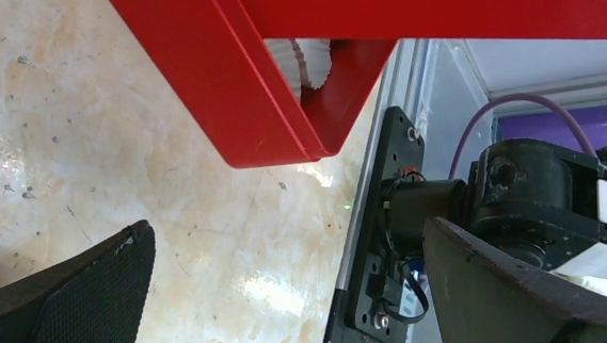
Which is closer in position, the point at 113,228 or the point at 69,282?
the point at 69,282

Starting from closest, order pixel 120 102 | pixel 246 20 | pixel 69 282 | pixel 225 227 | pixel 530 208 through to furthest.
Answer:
pixel 69 282 → pixel 246 20 → pixel 120 102 → pixel 225 227 → pixel 530 208

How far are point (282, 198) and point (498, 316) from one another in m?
0.208

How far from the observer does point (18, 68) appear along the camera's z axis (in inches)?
6.82

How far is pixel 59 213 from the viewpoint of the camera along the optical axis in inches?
7.19

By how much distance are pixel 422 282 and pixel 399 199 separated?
0.308 ft

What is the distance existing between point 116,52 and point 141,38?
0.046 feet

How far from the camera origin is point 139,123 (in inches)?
8.48

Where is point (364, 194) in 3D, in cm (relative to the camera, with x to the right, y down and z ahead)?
(4.9, 1.9, 38.0)

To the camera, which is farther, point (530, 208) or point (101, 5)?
point (530, 208)

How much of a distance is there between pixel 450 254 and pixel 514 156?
8.42 inches

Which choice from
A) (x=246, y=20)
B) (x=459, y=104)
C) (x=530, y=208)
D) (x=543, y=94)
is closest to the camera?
(x=246, y=20)

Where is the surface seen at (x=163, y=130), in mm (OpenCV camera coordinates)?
(-69, -20, 227)

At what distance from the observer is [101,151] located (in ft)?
0.653

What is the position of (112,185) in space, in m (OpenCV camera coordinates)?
(-0.085, 0.006, 0.202)

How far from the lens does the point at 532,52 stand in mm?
618

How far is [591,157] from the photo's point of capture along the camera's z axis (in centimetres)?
31.3

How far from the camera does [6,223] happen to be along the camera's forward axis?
0.167 meters

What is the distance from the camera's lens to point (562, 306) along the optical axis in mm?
80

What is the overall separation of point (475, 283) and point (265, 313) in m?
0.190

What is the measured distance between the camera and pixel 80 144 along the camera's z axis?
191 millimetres

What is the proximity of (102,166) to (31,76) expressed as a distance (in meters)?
0.046

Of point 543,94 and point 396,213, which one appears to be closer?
point 396,213
